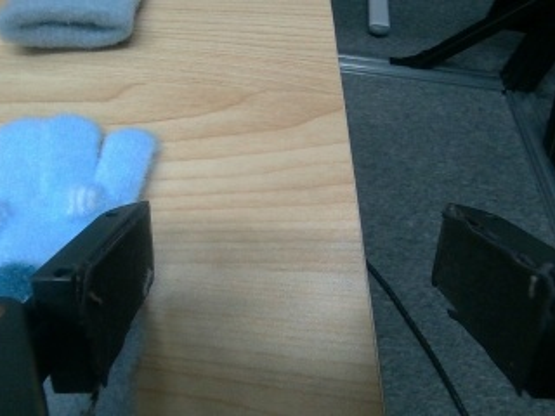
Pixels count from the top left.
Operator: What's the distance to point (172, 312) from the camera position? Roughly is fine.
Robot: 11 cm
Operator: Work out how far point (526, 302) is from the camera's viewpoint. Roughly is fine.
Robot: 7 cm
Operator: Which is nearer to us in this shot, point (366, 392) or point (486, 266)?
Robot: point (486, 266)
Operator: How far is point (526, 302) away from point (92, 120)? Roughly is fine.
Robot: 15 cm
